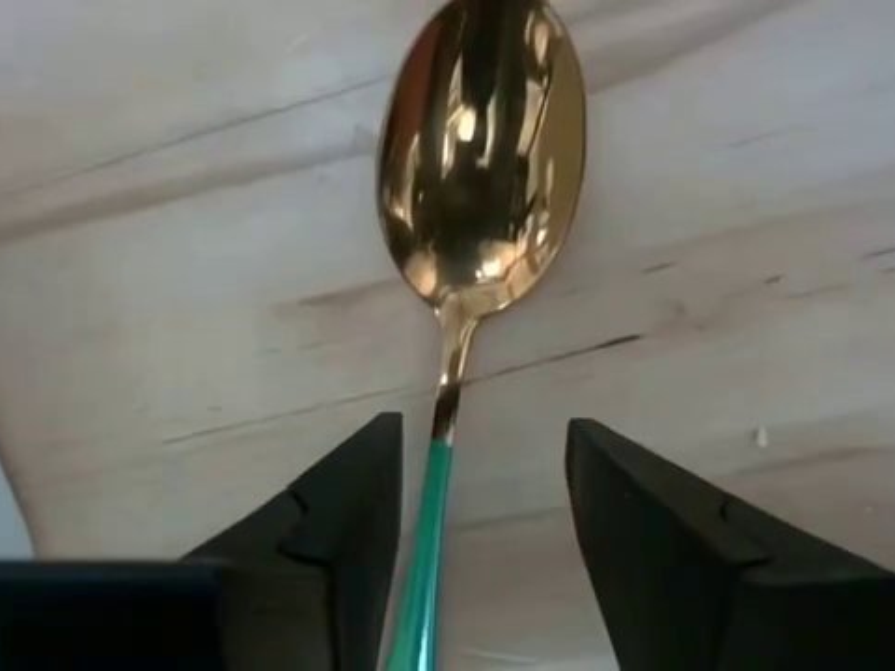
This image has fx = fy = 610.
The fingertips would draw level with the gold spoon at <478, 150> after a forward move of 0.7 cm.
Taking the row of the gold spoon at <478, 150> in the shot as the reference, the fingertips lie below it.
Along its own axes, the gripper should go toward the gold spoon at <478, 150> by 0.3 cm left and 5.0 cm up.
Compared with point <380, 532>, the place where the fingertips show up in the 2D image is higher.
